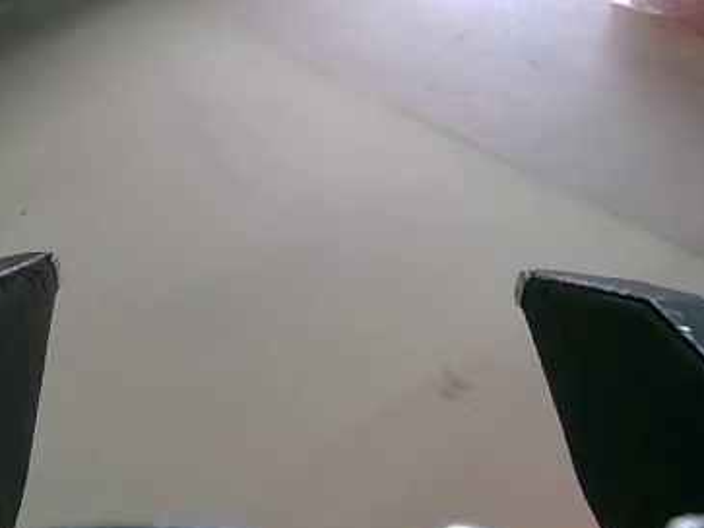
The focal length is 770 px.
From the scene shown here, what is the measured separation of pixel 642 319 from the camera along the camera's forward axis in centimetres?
8.0

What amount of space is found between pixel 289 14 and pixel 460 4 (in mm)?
88

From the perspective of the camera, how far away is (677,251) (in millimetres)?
289

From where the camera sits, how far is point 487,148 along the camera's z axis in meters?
0.323

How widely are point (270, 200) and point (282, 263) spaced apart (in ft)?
0.107

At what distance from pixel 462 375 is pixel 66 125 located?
19.4cm

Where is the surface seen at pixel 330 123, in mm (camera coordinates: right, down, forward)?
(-9, -60, 328)

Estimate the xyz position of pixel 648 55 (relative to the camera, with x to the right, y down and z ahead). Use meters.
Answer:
(0.136, -0.097, 0.376)

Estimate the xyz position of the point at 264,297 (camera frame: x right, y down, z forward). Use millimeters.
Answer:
(-29, 11, 258)

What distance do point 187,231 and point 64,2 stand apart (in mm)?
186

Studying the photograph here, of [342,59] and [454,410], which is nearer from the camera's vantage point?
[454,410]

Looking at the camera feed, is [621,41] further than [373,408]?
Yes

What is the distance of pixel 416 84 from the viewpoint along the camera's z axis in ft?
1.151

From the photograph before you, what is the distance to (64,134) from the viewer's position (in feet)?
1.016

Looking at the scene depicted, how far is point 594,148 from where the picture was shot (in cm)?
32.8

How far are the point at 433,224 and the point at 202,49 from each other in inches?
5.93

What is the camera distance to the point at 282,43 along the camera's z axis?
0.367 metres

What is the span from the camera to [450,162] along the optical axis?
31.6 cm

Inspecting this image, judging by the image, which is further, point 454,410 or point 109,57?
point 109,57

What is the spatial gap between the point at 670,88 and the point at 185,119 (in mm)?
214

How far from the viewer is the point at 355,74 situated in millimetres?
353
